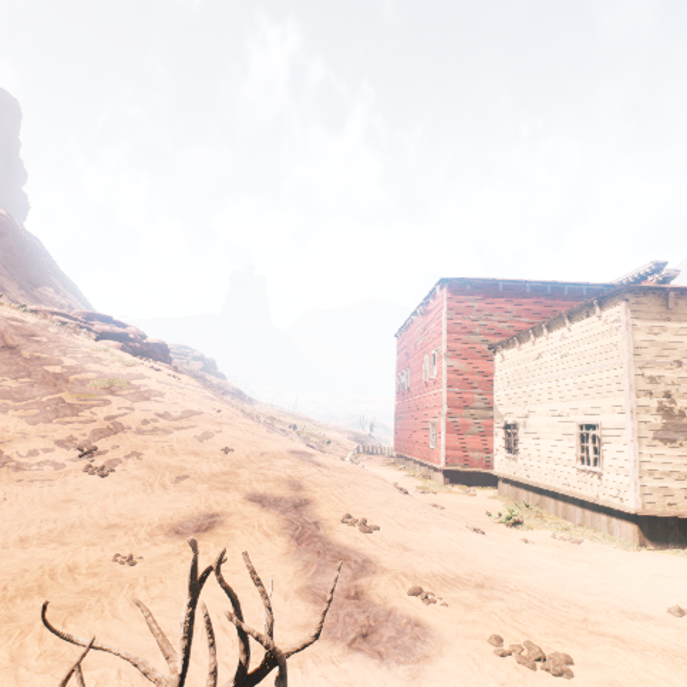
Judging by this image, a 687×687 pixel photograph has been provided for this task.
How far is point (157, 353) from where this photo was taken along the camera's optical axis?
30668 mm

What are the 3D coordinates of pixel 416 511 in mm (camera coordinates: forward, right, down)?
(11038, 1693, 4042)

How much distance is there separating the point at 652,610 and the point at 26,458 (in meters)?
12.1

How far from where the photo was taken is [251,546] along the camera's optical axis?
296 inches

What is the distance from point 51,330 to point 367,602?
16361mm

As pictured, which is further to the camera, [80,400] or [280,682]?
[80,400]

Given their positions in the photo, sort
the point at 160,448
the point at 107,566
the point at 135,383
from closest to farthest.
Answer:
the point at 107,566 → the point at 160,448 → the point at 135,383

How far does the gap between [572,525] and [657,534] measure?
2.33 meters

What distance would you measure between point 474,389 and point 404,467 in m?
10.8

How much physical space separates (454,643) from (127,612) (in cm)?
401

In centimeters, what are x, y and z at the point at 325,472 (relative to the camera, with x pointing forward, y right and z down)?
(1248, -55, 359)

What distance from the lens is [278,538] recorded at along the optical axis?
26.2ft

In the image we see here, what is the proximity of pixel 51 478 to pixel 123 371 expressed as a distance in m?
7.22

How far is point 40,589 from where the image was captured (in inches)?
221

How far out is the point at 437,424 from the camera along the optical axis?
25569 mm

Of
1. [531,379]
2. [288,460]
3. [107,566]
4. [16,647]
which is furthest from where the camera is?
[531,379]

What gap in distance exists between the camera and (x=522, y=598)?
23.8ft

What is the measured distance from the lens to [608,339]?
1455 centimetres

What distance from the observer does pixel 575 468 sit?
1584 cm

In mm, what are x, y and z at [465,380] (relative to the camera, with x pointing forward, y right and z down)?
(24950, 6411, 2027)

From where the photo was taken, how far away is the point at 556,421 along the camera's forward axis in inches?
677

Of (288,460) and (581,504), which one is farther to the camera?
(581,504)

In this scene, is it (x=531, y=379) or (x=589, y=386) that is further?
(x=531, y=379)
